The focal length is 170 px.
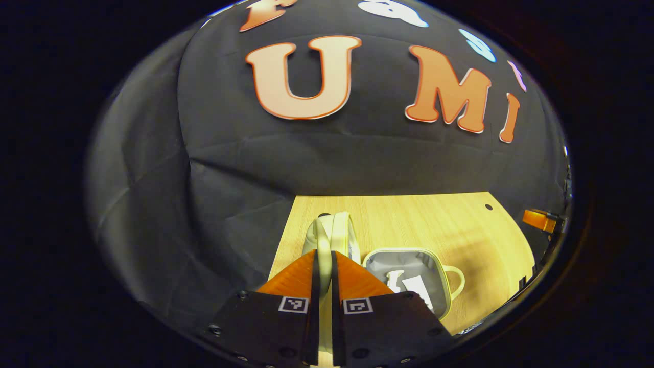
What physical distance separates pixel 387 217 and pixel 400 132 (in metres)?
0.357

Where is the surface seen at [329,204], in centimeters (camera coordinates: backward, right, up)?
(-68.1, 1.4, -8.1)

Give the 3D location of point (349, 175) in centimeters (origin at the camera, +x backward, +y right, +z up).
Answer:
(-61.5, 8.8, 5.0)

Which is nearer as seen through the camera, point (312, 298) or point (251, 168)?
point (312, 298)

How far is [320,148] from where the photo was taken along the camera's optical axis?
548 mm

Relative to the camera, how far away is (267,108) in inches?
17.09

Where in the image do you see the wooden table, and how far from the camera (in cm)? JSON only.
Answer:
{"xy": [434, 220], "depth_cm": 54.0}

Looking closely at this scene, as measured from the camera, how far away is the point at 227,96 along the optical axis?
0.389 m

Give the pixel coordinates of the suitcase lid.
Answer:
(332, 235)

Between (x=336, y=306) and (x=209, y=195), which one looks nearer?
(x=336, y=306)

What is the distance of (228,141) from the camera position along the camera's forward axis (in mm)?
511

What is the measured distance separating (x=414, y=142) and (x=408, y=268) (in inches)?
17.69

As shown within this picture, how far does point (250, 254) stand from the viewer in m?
0.757

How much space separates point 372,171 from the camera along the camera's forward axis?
0.579m

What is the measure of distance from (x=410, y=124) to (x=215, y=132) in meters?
0.682

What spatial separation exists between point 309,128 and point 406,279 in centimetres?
58.3

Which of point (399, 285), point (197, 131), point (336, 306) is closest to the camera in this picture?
point (336, 306)

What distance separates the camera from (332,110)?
42.9 cm

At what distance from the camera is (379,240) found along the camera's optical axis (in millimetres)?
506
